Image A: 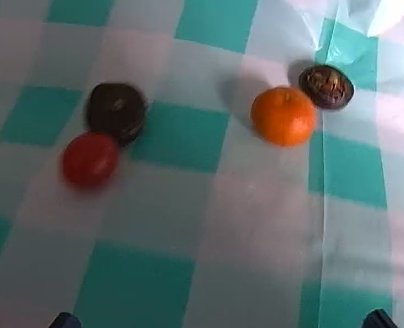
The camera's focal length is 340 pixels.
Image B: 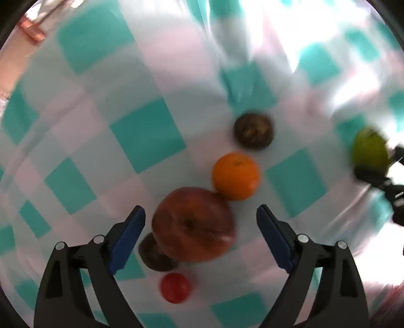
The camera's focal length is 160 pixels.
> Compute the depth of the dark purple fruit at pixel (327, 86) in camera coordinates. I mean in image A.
23.3 cm.
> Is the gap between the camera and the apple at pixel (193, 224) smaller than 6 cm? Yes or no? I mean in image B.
No.
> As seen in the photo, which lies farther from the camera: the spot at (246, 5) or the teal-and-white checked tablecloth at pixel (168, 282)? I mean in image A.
The spot at (246, 5).
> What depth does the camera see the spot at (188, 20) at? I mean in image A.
25.4 cm.
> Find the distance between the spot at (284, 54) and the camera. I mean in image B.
12.1 cm.
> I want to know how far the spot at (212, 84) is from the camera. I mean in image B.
12.7 cm.
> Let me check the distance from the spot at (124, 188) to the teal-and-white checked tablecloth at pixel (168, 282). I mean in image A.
6.4 cm.
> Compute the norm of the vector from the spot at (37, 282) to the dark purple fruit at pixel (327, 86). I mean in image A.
22.8 cm.
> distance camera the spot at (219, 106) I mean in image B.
13.9 cm.
